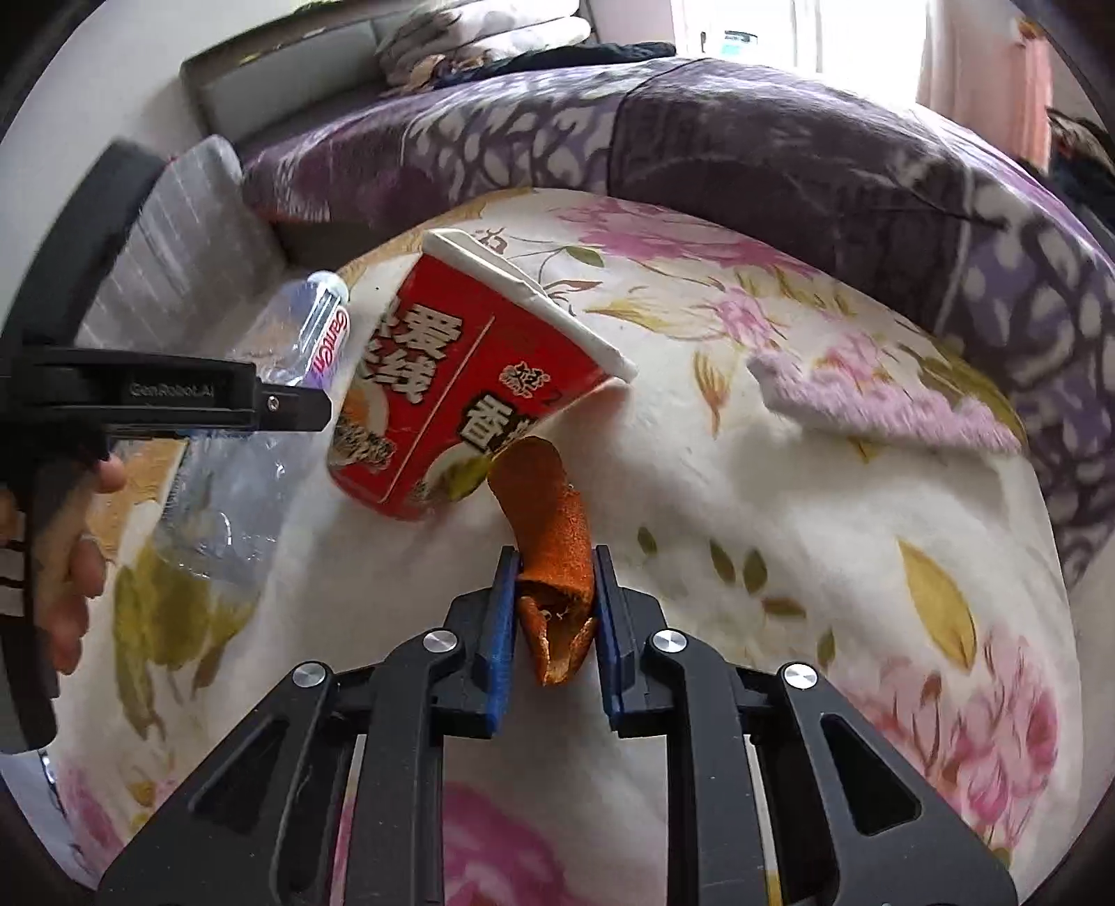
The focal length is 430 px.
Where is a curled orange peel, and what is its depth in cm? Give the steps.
Position in the image: (551, 530)
Edges: (520, 565), (592, 549)
Size in the image = √((592 - 520)² + (565 - 549)²) = 74 px
Physical size ≈ 2.0 cm
Depth = focal length × physical size / size in the image = 430 × 2.0 / 74 = 11.6 cm
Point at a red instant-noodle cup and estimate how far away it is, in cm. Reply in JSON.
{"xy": [474, 391], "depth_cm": 12.0}
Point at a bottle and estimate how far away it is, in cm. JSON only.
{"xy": [242, 494], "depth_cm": 17.0}
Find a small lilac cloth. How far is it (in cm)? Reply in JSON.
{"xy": [872, 398], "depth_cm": 13.0}
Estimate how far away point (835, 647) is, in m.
0.10
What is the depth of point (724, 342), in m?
0.17
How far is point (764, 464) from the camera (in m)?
0.13
